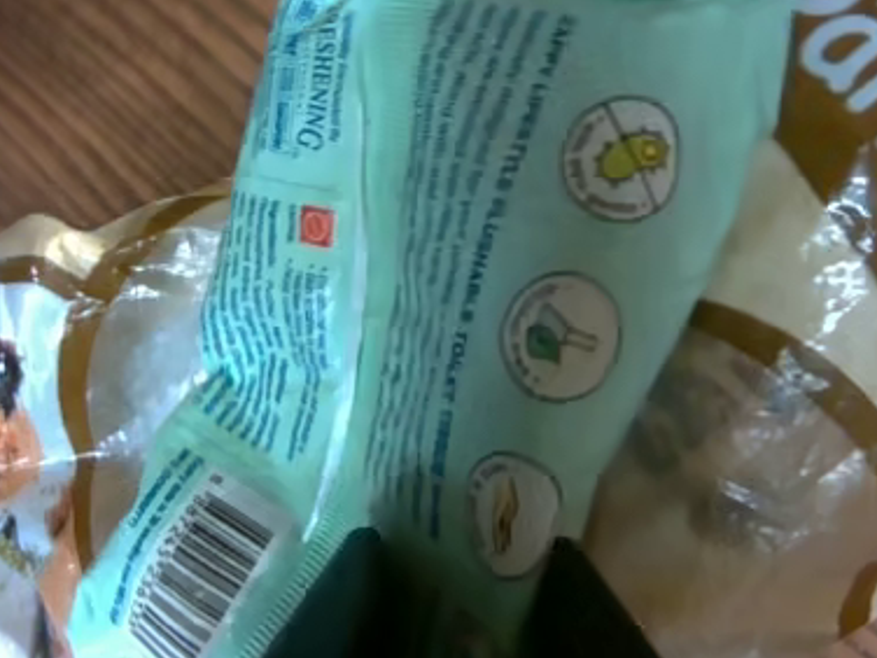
The teal packet @ <516, 99>, as compared with the barcode @ <220, 535>, is found further to the right in the image.
The barcode @ <220, 535> is the target; the vertical direction the teal packet @ <516, 99> needs to travel in the image is down.
